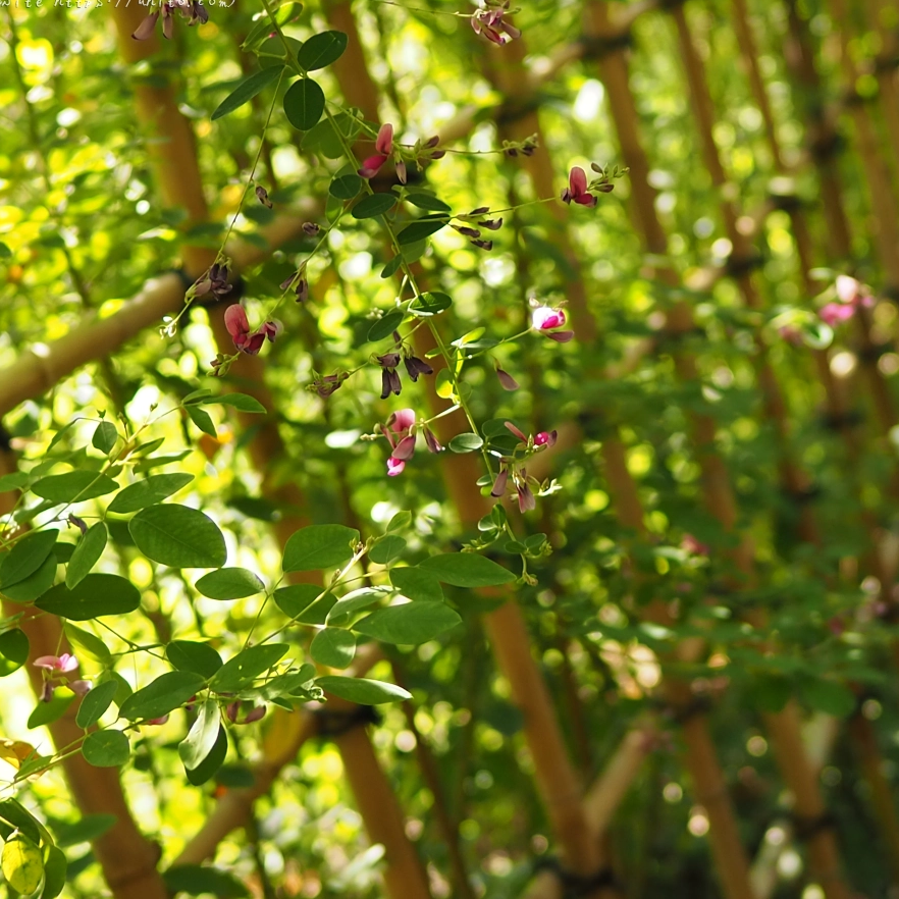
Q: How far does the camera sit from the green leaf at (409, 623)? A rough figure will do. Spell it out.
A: Sixty-one centimetres.
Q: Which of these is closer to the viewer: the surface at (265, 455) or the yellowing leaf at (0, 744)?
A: The yellowing leaf at (0, 744).
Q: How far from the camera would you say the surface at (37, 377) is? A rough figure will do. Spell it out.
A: Eighty centimetres.
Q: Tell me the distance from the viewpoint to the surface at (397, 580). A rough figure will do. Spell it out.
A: Sixty-three centimetres.
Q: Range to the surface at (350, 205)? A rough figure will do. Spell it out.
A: Sixty-five centimetres.
